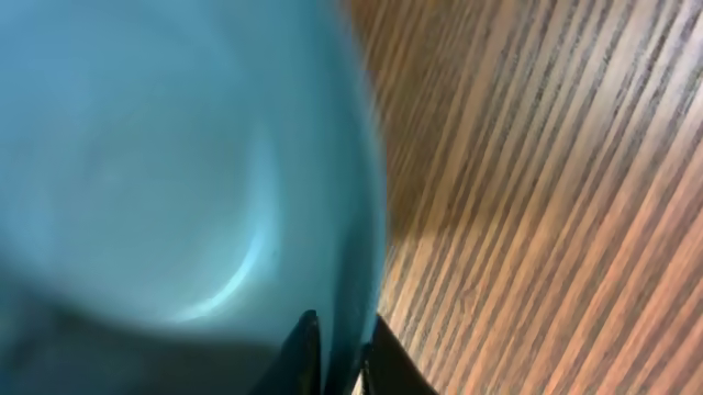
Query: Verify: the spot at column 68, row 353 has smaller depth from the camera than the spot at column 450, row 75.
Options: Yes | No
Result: No
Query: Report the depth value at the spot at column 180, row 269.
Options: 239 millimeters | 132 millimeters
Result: 132 millimeters
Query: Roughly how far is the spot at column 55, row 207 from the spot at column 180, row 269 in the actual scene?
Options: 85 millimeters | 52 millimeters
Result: 52 millimeters
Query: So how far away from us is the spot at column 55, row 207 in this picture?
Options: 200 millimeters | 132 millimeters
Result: 132 millimeters
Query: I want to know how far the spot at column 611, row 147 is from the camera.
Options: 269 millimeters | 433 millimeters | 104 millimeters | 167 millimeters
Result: 104 millimeters
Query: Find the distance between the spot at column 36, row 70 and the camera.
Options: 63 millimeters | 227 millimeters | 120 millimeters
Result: 120 millimeters
